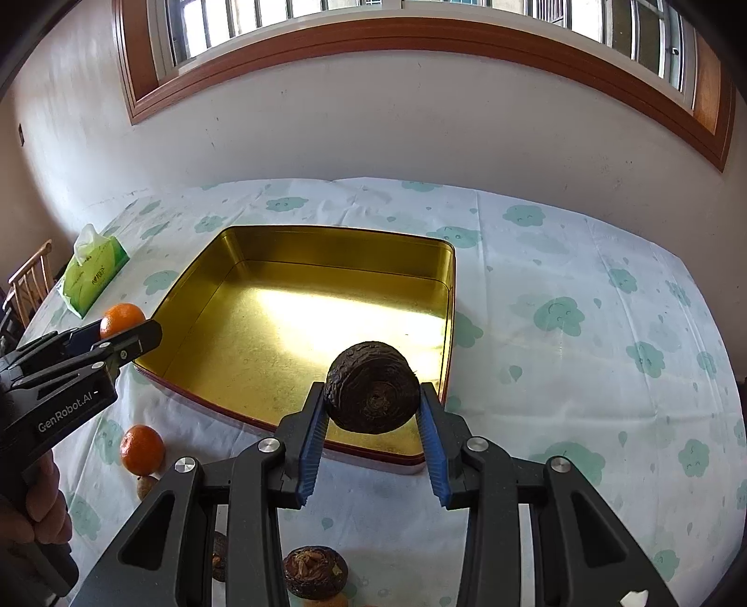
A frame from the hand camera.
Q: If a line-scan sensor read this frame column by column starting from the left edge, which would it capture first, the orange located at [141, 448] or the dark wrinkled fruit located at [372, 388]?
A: the orange
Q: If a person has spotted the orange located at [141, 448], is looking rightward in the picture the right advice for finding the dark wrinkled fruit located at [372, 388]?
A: yes
